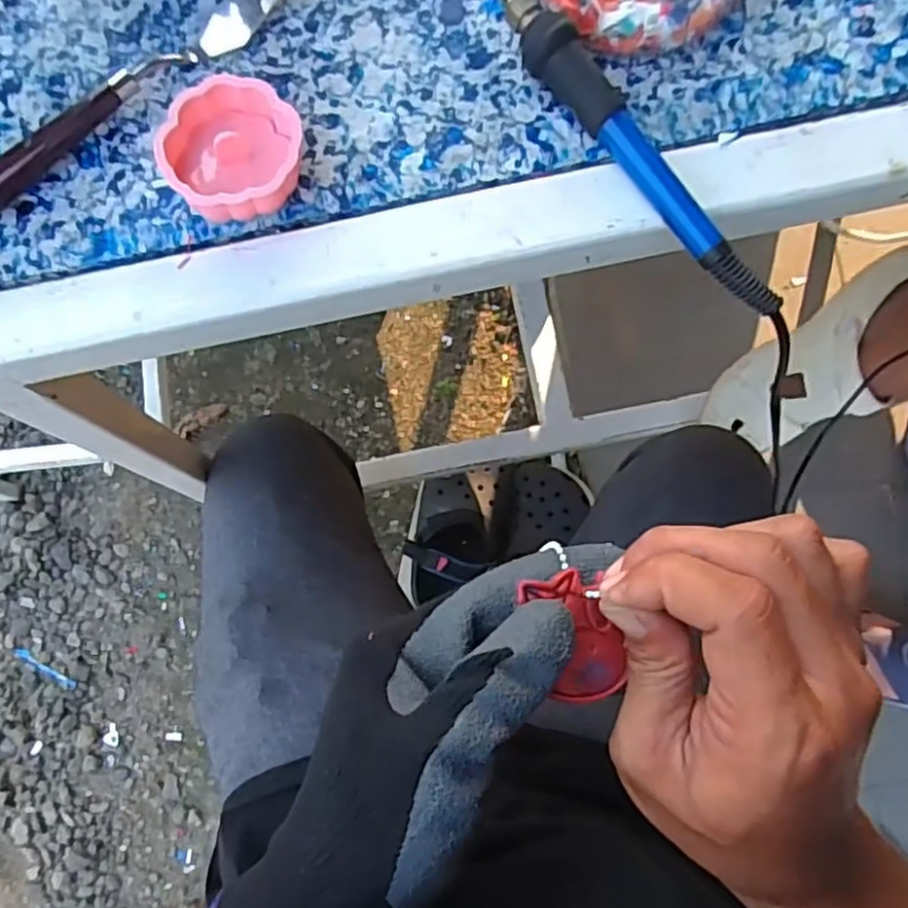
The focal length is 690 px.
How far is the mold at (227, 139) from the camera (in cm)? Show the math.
Edges: (153, 148), (302, 148)
Real span ≈ 6.2 cm
Span in the image = 302 - 153 = 149 px
Depth = focal length × real span / span in the image = 690 × 6.2 / 149 = 28.7 cm
